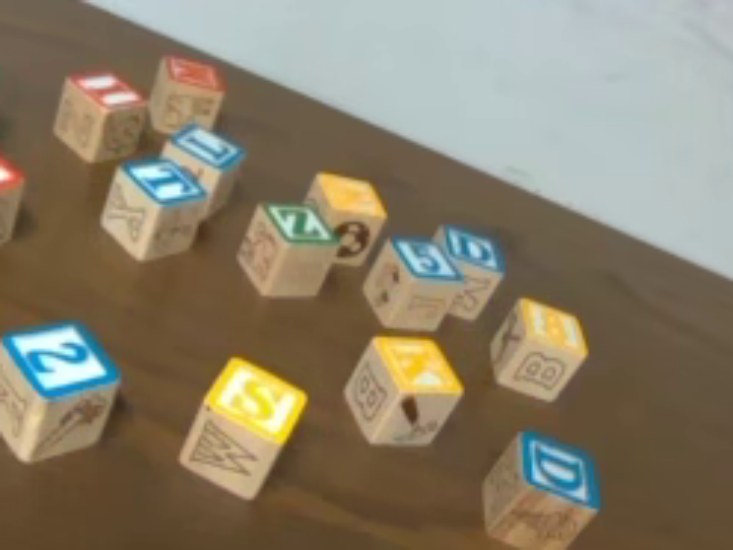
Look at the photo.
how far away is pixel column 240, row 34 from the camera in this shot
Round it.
60cm.

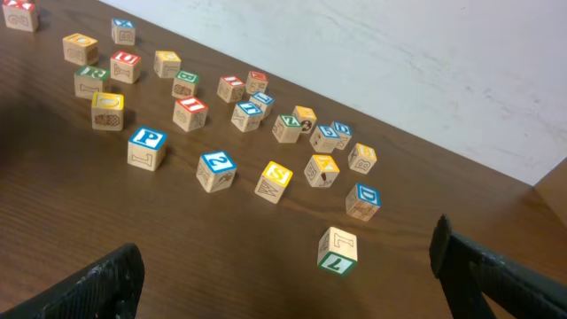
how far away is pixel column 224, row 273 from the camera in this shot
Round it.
25cm.

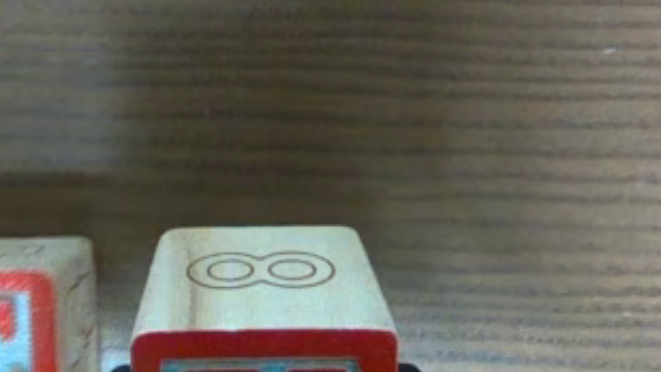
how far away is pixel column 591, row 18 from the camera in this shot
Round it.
14cm.

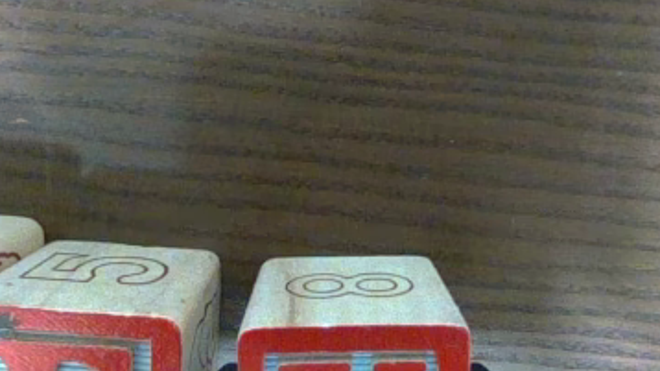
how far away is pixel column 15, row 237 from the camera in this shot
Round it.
10cm.

